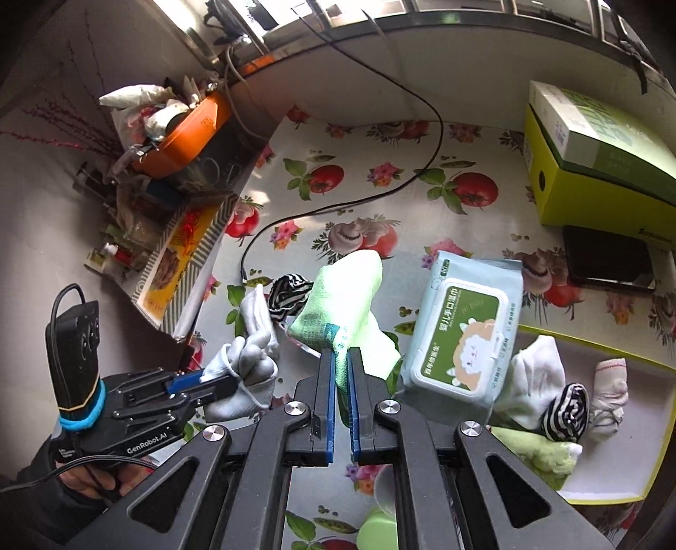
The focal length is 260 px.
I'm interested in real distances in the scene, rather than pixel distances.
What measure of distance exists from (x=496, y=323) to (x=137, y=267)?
33.84 inches

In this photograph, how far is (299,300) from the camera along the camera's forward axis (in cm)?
30.2

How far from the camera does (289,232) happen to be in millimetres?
409

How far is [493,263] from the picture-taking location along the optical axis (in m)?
0.225

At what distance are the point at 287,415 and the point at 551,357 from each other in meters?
0.222

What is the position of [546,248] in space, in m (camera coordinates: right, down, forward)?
(0.251, -0.036, 0.241)

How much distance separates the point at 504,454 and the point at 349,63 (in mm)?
490

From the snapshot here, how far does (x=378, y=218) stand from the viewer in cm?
35.3

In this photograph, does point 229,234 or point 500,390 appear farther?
point 229,234

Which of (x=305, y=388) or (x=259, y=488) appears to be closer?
(x=259, y=488)

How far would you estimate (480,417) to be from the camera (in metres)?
0.163

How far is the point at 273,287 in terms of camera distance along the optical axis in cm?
33.8

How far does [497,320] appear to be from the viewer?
181 mm

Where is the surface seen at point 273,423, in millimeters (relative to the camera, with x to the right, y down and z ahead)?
(-20, 45, 69)

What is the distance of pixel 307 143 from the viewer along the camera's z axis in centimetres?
46.6

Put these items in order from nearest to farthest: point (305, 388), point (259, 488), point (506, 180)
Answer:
point (259, 488)
point (305, 388)
point (506, 180)

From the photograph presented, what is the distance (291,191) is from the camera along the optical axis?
446mm

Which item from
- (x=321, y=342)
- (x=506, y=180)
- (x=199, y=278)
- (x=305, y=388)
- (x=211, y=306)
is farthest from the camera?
(x=199, y=278)

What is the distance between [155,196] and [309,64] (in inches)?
19.19

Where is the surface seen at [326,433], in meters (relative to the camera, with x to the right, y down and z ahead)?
(-0.003, 0.047, 0.068)

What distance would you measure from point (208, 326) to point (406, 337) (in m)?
0.320

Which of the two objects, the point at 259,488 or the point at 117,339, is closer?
the point at 259,488

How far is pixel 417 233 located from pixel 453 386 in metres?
0.201
